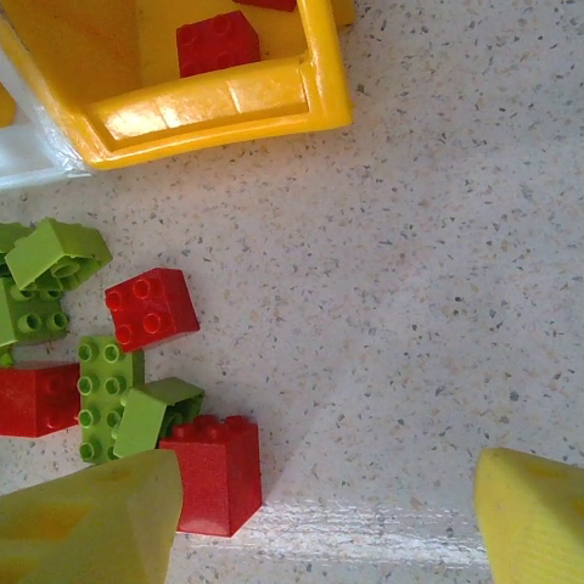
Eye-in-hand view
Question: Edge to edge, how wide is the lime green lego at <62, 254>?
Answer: Approx. 4.2 cm

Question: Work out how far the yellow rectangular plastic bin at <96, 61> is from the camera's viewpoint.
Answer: Approx. 20.1 cm

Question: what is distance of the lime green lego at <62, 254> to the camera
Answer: Approx. 21.4 cm

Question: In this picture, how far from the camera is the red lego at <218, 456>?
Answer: Approx. 19.1 cm

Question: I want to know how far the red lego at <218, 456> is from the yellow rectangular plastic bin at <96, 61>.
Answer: Approx. 17.3 cm

